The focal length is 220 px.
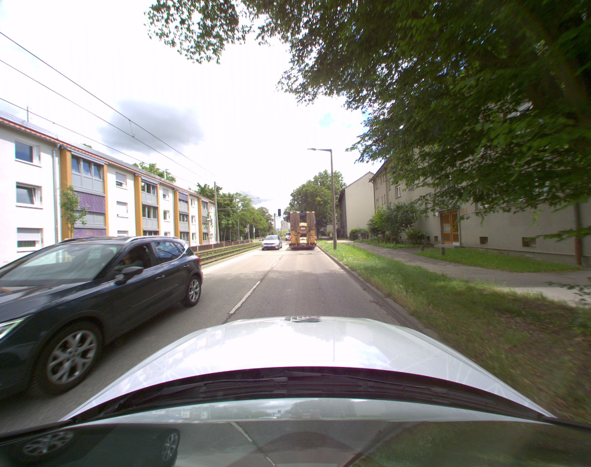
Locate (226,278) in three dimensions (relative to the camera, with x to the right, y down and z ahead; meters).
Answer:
(-2.62, 1.61, 7.88)

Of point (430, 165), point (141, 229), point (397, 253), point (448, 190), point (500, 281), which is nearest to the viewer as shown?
point (430, 165)

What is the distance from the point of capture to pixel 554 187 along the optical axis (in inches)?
108

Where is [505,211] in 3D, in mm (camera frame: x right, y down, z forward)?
(3302, -331, 3540)

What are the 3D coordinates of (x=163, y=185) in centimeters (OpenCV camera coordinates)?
(-1660, -556, 2699)

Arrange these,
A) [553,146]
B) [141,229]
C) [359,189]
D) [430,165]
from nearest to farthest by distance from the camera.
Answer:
[553,146], [430,165], [141,229], [359,189]

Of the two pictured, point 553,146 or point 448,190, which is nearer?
point 553,146

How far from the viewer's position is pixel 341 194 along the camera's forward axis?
4720 centimetres

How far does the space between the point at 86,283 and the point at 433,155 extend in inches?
202

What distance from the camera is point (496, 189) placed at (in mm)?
3078

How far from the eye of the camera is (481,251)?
10.4m

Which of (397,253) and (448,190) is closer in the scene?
(448,190)

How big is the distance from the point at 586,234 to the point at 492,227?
1010 cm

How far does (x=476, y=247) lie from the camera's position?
11.6 meters

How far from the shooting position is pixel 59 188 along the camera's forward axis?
12.9 meters

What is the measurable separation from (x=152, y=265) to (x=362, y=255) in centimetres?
1047

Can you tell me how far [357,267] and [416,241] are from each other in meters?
10.3

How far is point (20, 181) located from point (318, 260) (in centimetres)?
1831

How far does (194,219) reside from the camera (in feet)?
113

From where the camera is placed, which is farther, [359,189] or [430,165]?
[359,189]

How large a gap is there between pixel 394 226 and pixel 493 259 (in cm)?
962

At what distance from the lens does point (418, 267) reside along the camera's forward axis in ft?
24.5

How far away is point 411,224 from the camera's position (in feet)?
64.5
